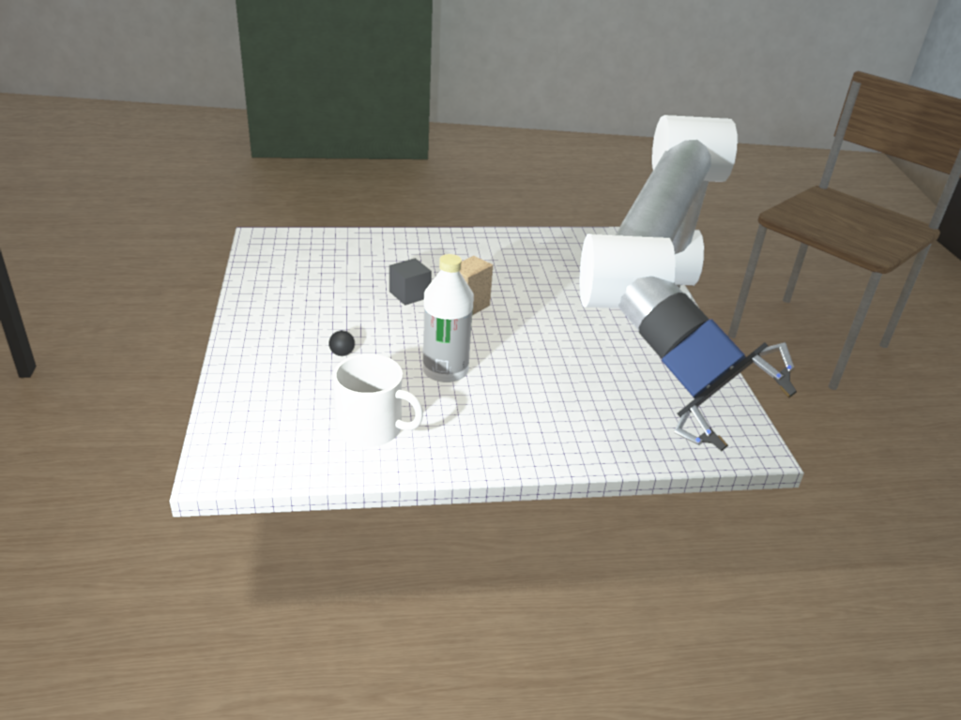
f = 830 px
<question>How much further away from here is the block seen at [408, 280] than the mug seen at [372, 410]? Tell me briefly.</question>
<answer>Looks like 11.9 inches.</answer>
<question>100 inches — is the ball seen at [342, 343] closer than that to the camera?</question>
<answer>Yes</answer>
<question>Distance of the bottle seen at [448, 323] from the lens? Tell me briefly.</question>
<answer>Roughly 45.7 inches from the viewpoint.</answer>
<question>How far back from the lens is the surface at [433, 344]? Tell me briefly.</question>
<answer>It's roughly 46.8 inches from the lens.</answer>
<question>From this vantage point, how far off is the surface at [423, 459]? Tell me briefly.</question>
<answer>42.6 inches, roughly.</answer>
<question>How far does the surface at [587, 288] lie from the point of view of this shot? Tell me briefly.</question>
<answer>I'd estimate 40.6 inches.</answer>
